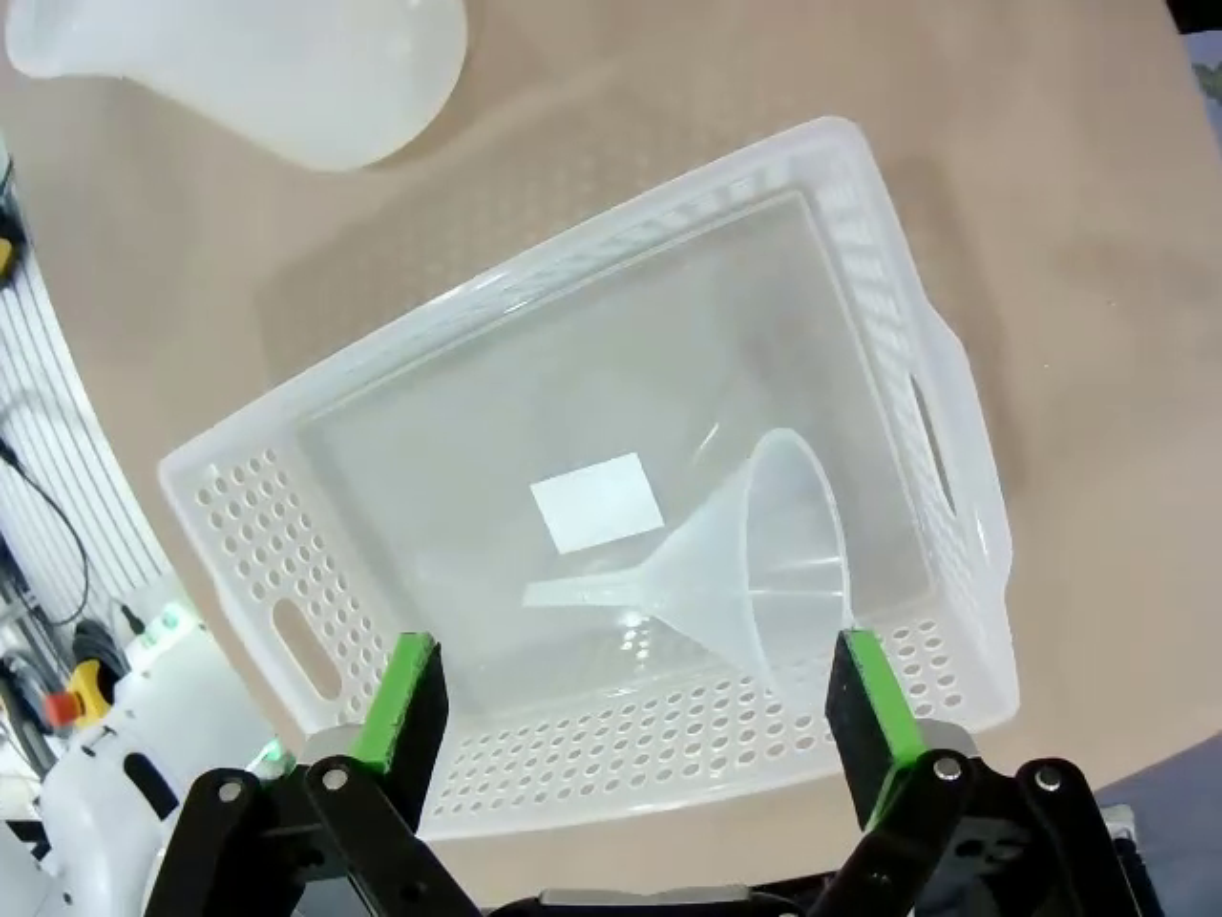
How far apart, point to point, are the frosted conical flask @ (289, 65) and the small white slip @ (596, 505)?
(A) 35.9 cm
(B) 24.6 cm
(B) 24.6 cm

How far should the jaws open to grab the small white slip @ (596, 505)?
(A) 6.6 cm
(B) 3.5 cm
(B) 3.5 cm

What's your best estimate of how long the small white slip @ (596, 505) is?
(A) 3.3 cm
(B) 7.7 cm
(C) 5.1 cm
(D) 2.2 cm
(C) 5.1 cm

